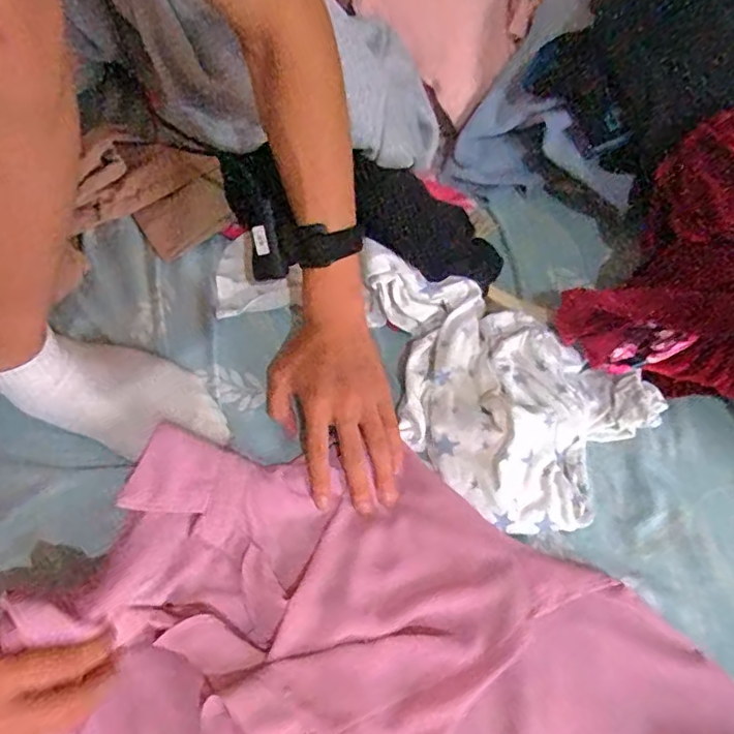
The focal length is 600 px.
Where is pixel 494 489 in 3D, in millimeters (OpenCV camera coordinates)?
(107, 102, 501)

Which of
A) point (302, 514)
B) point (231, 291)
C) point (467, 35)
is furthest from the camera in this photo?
point (467, 35)

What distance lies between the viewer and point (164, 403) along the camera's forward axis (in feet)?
1.76

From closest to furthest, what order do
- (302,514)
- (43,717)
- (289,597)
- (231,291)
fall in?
(43,717), (289,597), (302,514), (231,291)

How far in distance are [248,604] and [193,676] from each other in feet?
0.20

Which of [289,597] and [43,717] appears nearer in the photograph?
[43,717]

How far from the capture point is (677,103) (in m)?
0.60

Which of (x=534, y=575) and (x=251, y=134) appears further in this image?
(x=251, y=134)

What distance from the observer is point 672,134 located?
610 mm

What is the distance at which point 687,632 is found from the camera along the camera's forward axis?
0.48 meters

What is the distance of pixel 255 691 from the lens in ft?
1.35

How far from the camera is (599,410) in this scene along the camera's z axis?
0.58m

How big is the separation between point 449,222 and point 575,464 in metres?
0.27

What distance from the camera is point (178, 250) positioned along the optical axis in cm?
63.2

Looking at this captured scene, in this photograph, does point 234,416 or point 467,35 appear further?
point 467,35

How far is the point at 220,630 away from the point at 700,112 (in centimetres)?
64.4

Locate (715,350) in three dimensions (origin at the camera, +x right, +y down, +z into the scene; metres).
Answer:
(0.332, -0.015, 0.570)

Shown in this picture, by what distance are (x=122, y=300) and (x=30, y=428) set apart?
154 mm

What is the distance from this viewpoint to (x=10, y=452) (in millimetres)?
520

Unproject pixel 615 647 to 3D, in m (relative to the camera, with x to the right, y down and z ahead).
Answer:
(0.192, 0.217, 0.463)

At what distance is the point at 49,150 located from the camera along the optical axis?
0.919ft

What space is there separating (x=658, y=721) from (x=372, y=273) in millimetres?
432

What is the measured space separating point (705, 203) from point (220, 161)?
0.50 m
